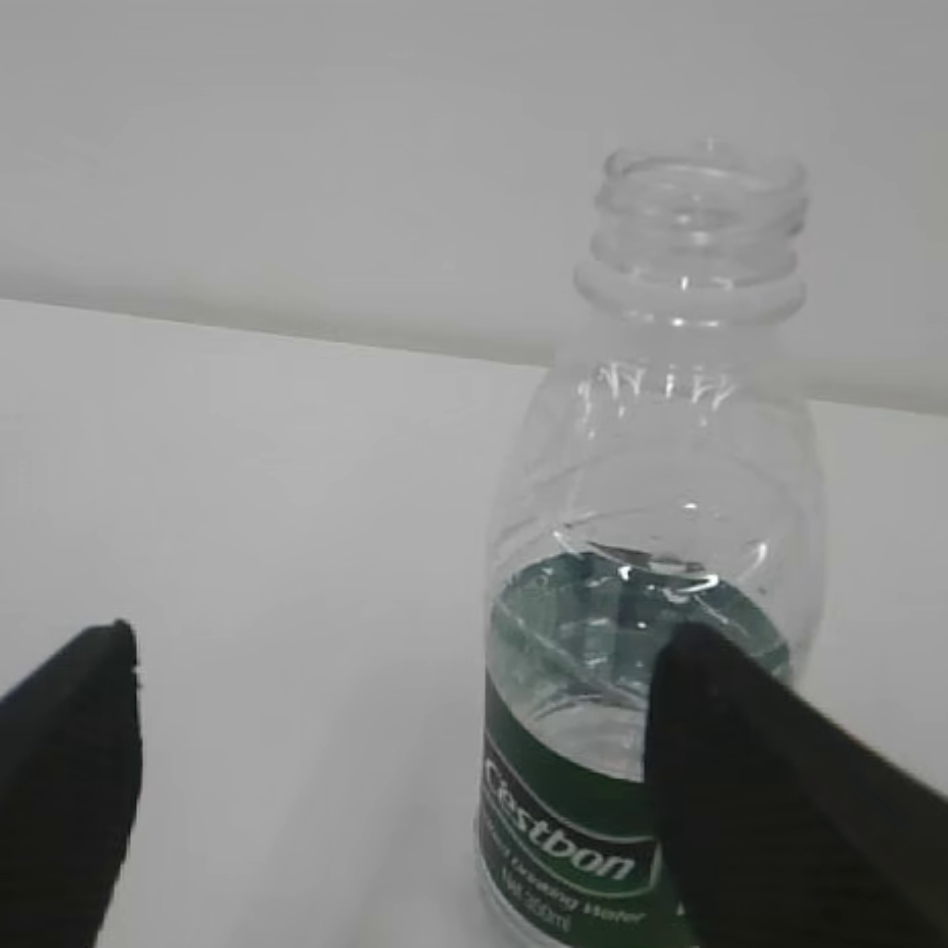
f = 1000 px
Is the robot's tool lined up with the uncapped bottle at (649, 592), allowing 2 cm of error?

no

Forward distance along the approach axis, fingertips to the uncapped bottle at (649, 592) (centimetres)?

about 4.0 cm

